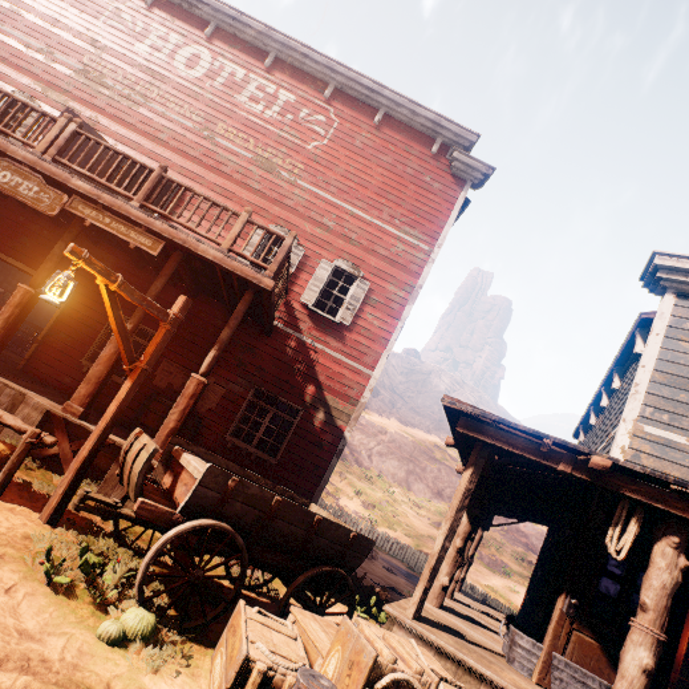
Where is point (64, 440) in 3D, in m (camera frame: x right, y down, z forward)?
(-4.91, 1.67, 7.00)

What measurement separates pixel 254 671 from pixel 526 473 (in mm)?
6546

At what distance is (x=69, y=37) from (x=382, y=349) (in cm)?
1268

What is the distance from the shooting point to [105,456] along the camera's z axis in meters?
7.23

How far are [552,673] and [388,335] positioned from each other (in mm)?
7762

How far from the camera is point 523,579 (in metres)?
29.4

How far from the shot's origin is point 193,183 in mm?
11718

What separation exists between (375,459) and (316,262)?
3686cm

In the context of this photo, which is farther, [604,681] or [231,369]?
[231,369]

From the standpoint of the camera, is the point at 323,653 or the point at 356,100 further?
the point at 356,100

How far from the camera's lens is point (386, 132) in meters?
13.2

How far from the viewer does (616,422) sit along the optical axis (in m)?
7.81

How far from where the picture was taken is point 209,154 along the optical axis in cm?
1201

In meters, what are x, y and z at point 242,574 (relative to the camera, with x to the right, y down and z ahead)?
(-1.13, 2.54, 4.47)

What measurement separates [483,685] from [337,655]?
2.37 m

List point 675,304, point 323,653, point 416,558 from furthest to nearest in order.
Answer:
point 416,558, point 675,304, point 323,653

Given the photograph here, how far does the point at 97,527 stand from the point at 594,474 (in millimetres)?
6337

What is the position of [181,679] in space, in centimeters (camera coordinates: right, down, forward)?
(-139, 285, 337)

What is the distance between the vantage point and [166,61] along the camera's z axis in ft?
41.1

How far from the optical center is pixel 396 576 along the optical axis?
16727mm

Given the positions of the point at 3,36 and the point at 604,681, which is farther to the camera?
the point at 3,36

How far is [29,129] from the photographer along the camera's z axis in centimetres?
807

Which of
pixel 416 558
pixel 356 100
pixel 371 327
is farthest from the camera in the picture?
pixel 416 558
